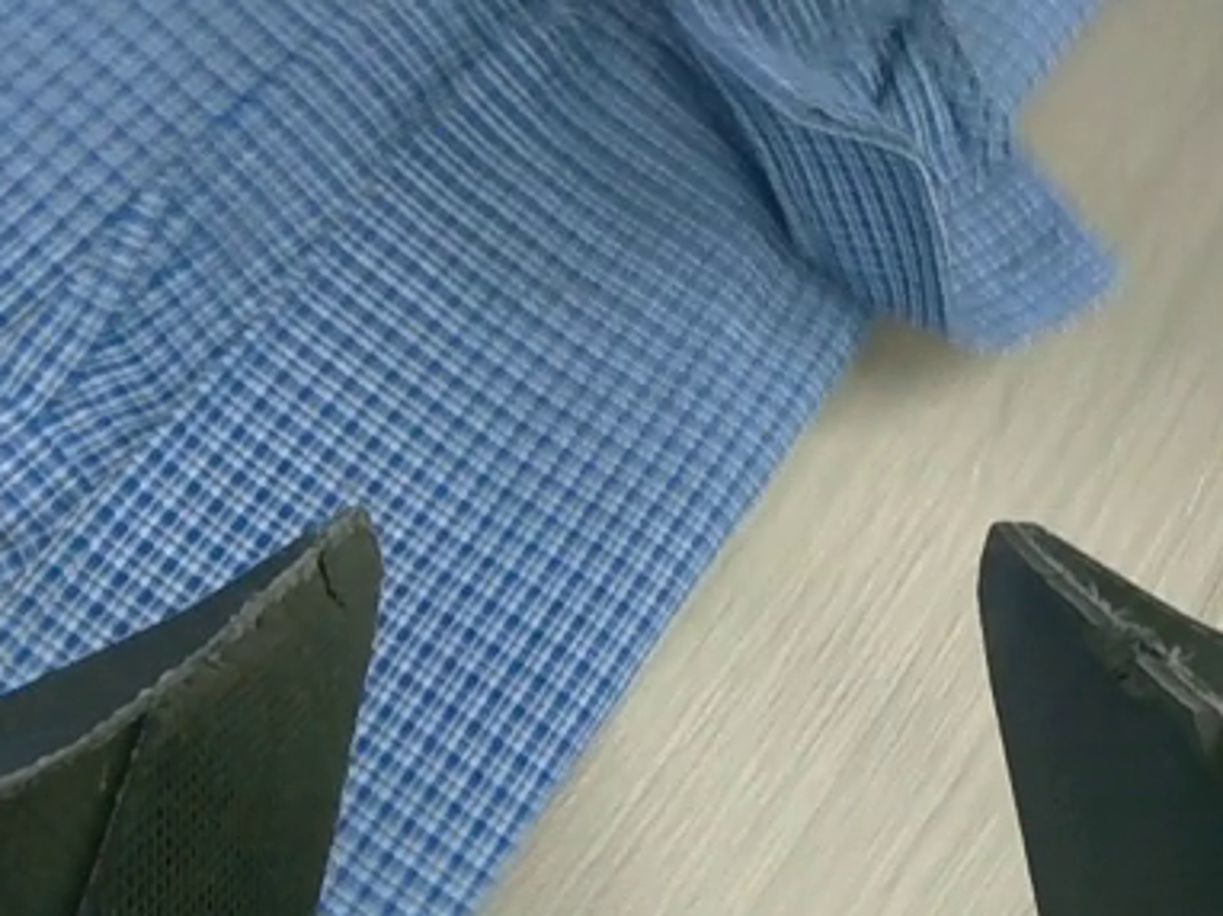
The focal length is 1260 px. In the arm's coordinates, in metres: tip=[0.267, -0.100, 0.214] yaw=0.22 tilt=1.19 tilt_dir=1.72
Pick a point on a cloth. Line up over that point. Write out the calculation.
Cloth: at (465, 142)
Where the gripper would land: (566, 677)
Error right in the image ≈ -0.033 m
Error up in the image ≈ 0.149 m
Image right, in the arm's axes = (cos(yaw), sin(yaw)) = (cos(0.22), sin(0.22)) = (0.976, 0.218)
Image up, in the arm's axes = (-sin(yaw), cos(yaw)) = (-0.218, 0.976)
Move = error right * image right + error up * image up = -0.033 * (0.976, 0.218) + 0.149 * (-0.218, 0.976) = (-0.065, 0.138) m
Goal = tip + move = (0.267, -0.100) + (-0.065, 0.138) = (0.202, 0.038) m
Length of the move = sqrt((-0.065)^2 + 0.138^2) = 0.153 m
Already lined up (within 0.02 m)? 0.153 >= 0.02, so no
